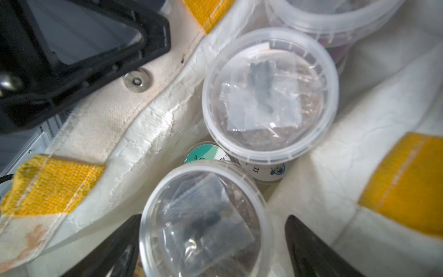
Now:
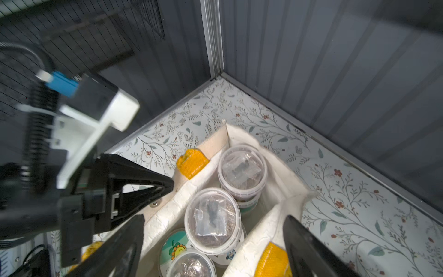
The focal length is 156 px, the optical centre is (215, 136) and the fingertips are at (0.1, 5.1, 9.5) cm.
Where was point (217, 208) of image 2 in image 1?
[272, 76]
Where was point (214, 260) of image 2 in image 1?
[253, 176]
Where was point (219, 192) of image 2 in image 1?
[274, 44]
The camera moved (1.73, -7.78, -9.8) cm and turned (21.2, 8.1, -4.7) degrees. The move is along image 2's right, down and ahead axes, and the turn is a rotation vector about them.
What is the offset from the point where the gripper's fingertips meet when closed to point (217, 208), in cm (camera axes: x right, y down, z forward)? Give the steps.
In image 1: (272, 76)
Lens distortion: small, but non-square pixels can throw off triangulation
Depth by eye ≈ 19.2 cm
Right of the camera ≈ 0.2 cm
Down from the camera ≈ 8.3 cm
From the fingertips = (right, down, depth) - fingertips = (0.2, 8.3, 19.2) - (0.1, 5.1, 9.5) = (0.1, 3.2, 9.7) cm
Is that point where the fingertips would close? no
